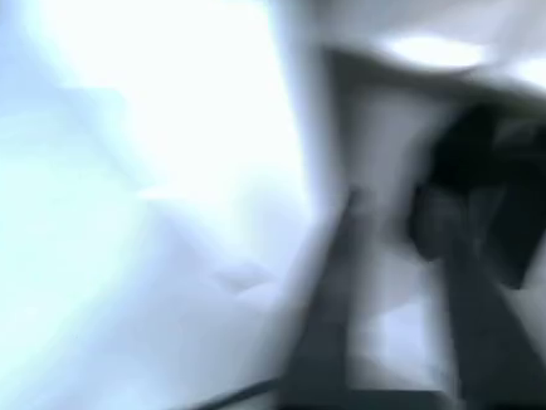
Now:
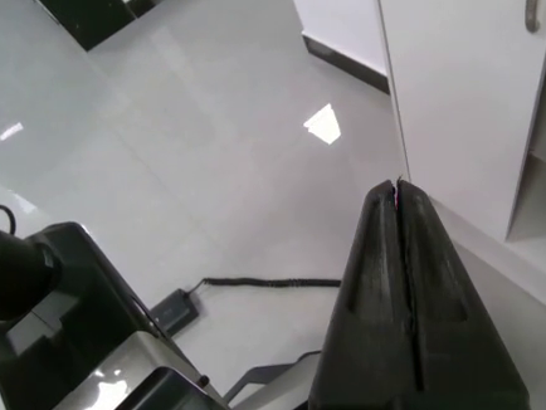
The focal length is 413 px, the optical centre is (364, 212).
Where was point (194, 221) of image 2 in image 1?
out of view
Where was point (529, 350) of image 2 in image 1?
out of view
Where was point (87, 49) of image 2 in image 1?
out of view
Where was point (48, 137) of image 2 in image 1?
out of view
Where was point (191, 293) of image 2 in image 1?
out of view
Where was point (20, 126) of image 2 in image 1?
out of view
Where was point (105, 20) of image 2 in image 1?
out of view
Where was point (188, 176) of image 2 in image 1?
out of view
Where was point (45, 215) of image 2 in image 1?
out of view
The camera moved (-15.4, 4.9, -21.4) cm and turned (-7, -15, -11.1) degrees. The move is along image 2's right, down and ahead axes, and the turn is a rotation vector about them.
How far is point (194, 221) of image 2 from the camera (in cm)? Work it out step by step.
Same point in image 1: out of view, so can't triangulate
Estimated depth ≈ 117.4 cm
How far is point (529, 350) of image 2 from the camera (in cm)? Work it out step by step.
Same point in image 1: out of view, so can't triangulate
Estimated depth ≈ 83.5 cm
